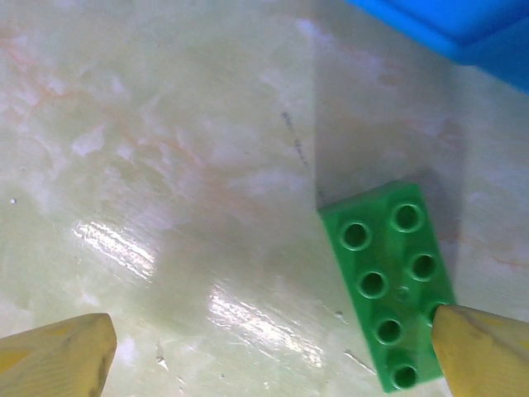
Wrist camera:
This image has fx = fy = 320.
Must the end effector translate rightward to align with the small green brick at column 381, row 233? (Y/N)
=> Y
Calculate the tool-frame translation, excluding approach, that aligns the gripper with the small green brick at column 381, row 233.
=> You'd move 3.3 centimeters right and 2.1 centimeters up.
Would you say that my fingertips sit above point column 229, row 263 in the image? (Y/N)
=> N.
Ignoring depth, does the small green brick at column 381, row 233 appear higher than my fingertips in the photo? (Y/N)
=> Y.
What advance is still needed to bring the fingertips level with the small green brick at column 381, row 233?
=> It's 1.6 centimeters.
